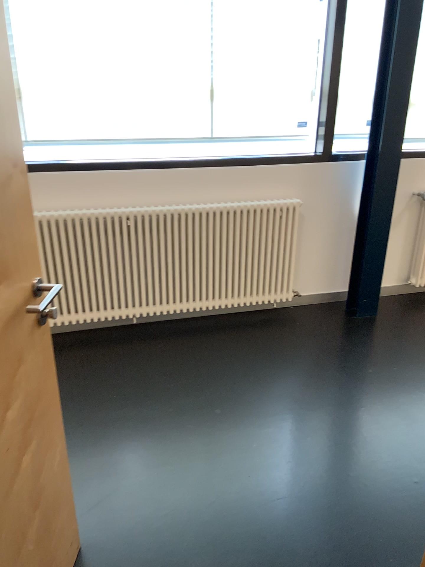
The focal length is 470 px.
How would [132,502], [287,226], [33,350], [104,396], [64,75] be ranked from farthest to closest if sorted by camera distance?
1. [287,226]
2. [64,75]
3. [104,396]
4. [132,502]
5. [33,350]

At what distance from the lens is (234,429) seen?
7.50 ft

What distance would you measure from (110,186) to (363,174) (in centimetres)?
166

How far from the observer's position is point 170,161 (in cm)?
297

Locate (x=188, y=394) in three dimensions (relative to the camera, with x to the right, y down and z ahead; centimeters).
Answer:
(-13, 63, 255)

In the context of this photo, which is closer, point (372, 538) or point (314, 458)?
point (372, 538)

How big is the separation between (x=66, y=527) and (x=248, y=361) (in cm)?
152

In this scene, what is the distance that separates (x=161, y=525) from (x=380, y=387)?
143 centimetres

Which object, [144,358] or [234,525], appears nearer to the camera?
[234,525]

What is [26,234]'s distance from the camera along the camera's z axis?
3.90 feet

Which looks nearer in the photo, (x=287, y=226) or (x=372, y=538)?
(x=372, y=538)

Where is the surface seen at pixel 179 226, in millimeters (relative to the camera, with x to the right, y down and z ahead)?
(-208, -330, 3039)

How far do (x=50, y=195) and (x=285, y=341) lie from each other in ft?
5.71

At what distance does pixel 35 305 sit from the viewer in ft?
4.17

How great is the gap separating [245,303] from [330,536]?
71.3 inches

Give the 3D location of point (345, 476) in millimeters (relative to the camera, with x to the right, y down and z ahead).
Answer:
(570, 847, 2012)

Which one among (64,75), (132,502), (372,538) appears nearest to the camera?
(372,538)

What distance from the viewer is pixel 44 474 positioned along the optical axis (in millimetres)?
1379

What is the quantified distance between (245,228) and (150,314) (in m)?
0.87

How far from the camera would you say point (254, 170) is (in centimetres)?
311

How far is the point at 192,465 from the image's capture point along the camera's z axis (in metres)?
2.07

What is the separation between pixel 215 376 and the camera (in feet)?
8.91

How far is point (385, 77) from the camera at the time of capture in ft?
9.34
